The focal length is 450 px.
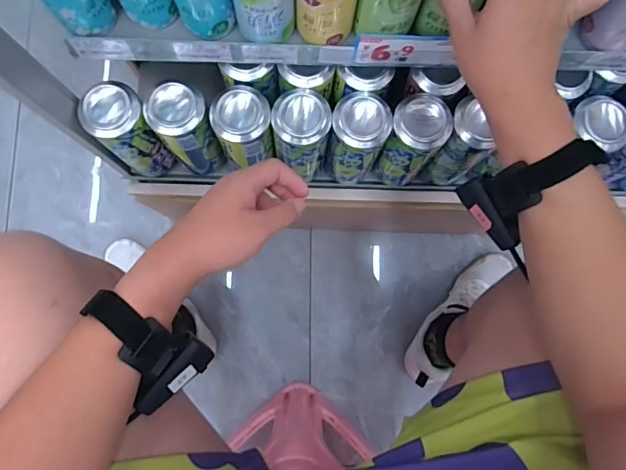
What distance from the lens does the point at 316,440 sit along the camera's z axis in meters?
0.670

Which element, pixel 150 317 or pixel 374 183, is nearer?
pixel 150 317

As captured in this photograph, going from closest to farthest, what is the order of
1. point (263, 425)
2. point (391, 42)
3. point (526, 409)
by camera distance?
point (526, 409) < point (391, 42) < point (263, 425)

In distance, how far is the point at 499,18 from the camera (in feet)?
1.086

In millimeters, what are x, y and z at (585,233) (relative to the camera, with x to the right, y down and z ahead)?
(198, -1, 328)

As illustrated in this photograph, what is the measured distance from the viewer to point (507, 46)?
0.335 metres

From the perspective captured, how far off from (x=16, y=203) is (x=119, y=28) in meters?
0.682

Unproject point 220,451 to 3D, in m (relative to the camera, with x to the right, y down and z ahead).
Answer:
(-0.098, 0.232, 0.482)

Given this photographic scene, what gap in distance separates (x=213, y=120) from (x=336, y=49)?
0.151m

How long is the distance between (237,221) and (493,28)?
0.801 ft

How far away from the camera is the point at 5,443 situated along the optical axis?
292 millimetres

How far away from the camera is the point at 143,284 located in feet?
1.105

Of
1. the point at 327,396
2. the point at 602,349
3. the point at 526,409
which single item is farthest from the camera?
the point at 327,396

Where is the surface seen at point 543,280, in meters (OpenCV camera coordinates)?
(0.181, 0.036, 0.353)

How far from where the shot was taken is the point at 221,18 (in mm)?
435

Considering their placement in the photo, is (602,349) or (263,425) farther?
(263,425)

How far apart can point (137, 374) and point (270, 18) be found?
324mm

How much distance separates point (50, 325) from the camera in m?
0.364

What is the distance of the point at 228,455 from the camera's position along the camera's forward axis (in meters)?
0.484

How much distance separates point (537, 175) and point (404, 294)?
0.624 meters

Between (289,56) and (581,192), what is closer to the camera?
(581,192)

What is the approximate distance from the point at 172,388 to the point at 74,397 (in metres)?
0.081

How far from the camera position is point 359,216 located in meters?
0.951
